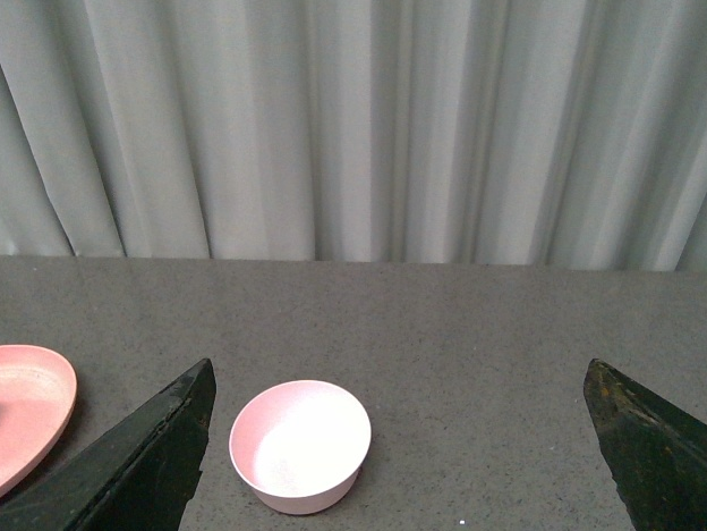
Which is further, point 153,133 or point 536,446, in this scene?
point 153,133

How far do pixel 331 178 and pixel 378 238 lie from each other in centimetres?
12.4

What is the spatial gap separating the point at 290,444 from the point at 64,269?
522 mm

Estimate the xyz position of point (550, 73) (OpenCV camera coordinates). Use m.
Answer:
(0.261, -0.255, 0.595)

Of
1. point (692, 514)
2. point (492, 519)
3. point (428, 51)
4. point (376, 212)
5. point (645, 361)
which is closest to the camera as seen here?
point (692, 514)

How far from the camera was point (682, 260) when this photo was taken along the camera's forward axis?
2.379ft

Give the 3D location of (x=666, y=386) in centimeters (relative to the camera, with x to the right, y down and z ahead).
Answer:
(34.8, 13.4, 49.5)

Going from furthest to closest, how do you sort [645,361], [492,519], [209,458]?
[645,361], [209,458], [492,519]

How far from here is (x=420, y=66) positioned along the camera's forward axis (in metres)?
0.616

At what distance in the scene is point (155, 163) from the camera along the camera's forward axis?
64.6 cm

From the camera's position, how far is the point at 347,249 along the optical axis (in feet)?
2.445

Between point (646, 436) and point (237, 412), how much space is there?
444 mm

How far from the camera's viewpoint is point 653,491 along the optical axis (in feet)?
0.260

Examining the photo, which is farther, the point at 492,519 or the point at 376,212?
the point at 376,212

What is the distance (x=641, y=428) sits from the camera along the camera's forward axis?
0.081 m

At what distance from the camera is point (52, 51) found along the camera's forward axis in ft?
1.911

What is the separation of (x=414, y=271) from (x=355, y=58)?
1.047 ft

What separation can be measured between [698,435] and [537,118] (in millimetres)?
633

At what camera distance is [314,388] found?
0.445 m

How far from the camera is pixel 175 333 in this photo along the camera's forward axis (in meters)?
0.578

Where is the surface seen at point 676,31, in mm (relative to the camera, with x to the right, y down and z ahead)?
(401, -290, 556)

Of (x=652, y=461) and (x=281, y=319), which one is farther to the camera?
(x=281, y=319)

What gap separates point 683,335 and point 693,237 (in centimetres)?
21.6
